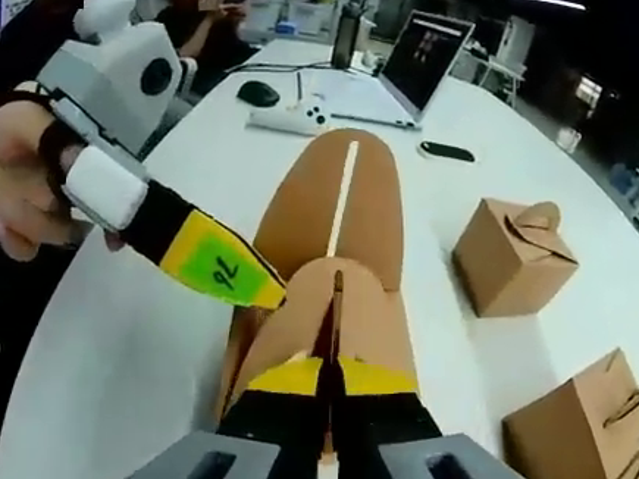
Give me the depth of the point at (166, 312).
about 9.1 in
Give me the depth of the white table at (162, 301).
about 9.3 in
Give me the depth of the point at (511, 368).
about 9.4 in
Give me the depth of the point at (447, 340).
about 10.1 in
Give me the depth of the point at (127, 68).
about 4.6 in
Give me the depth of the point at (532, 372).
about 9.2 in
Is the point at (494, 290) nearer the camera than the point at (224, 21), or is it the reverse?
the point at (494, 290)
